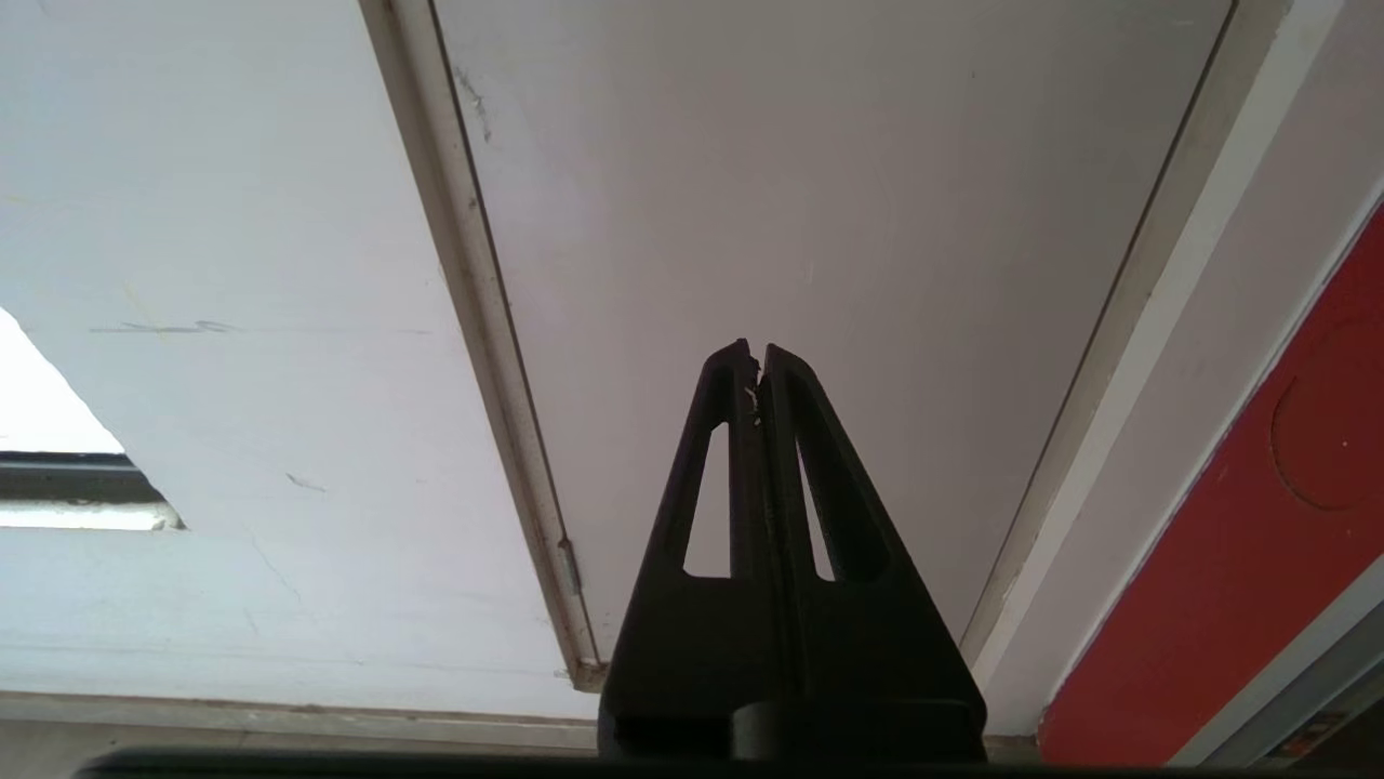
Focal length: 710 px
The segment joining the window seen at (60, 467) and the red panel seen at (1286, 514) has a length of 130 cm.
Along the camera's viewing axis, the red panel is 55 cm out.
